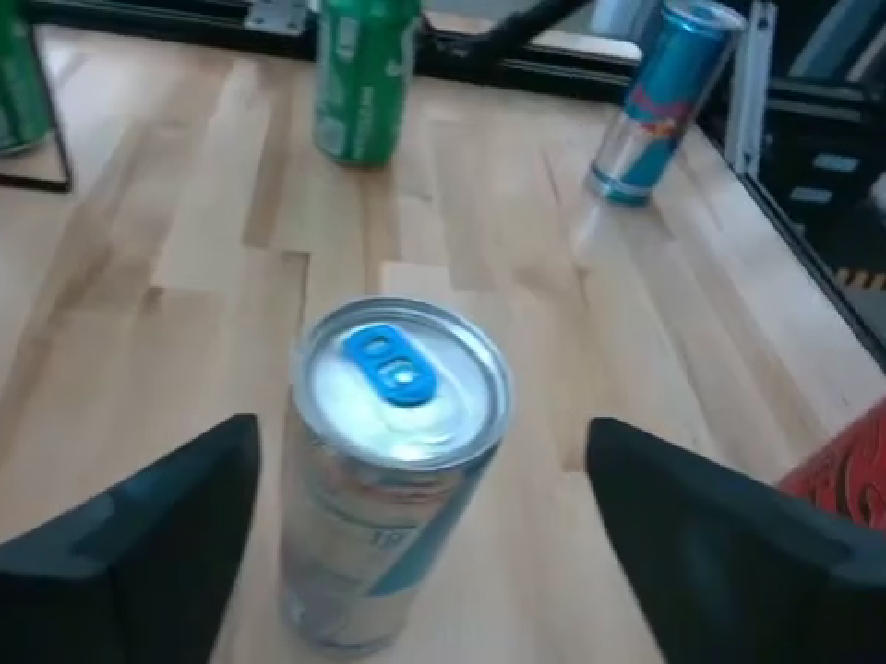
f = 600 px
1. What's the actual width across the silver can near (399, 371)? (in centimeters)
Around 4.5 centimeters, I'd say.
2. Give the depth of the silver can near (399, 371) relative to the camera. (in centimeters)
Looks like 13.9 centimeters.
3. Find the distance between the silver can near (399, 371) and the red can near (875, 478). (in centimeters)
I get 17.9 centimeters.
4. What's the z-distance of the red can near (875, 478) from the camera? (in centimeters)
Close to 19.9 centimeters.
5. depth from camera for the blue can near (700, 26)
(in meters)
Looks like 0.372 meters.
